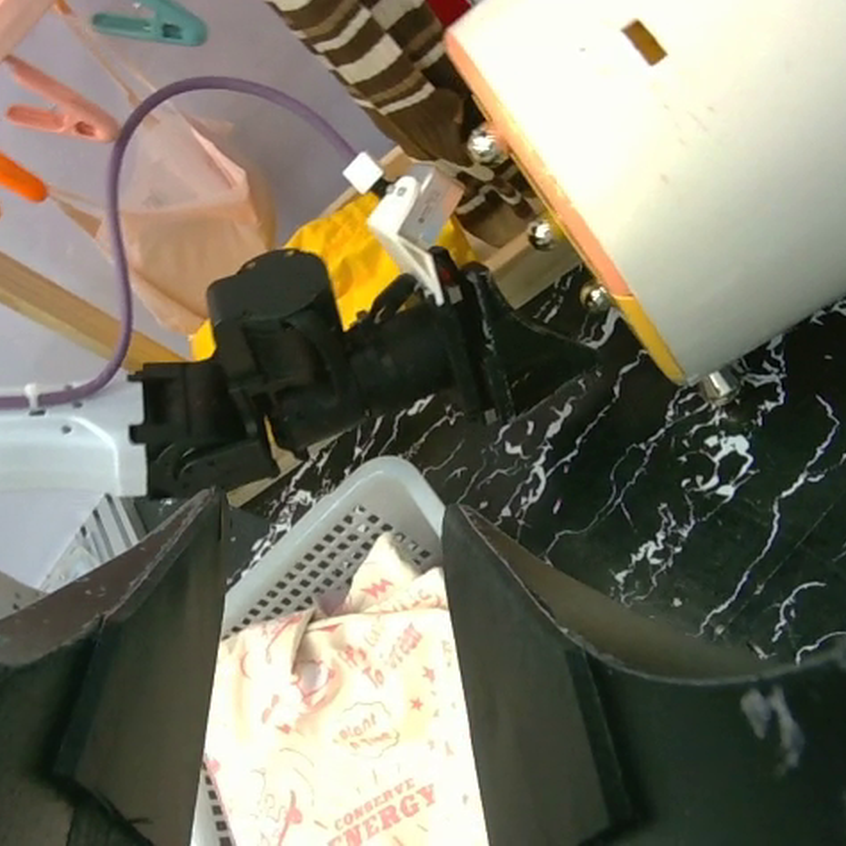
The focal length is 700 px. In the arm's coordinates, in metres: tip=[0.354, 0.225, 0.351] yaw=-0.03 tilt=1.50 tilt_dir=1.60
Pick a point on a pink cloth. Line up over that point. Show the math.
Pink cloth: at (338, 743)
Spot straight below the gripper: (737, 741)
Error right in the image ≈ -0.190 m
Error up in the image ≈ 0.009 m
Image right, in the arm's axes = (cos(yaw), sin(yaw)) = (cos(-0.03), sin(-0.03)) = (1.000, -0.030)
Image up, in the arm's axes = (-sin(yaw), cos(yaw)) = (0.030, 1.000)
Move = error right × image right + error up × image up = -0.190 × (1.000, -0.030) + 0.009 × (0.030, 1.000) = (-0.190, 0.015) m
Target = tip + move = (0.354, 0.225) + (-0.190, 0.015) = (0.164, 0.240) m
Distance to move = √((-0.190)² + 0.015²) = 0.191 m
Lined up to begin with (within 0.02 m)? 0.191 ≥ 0.02, so no
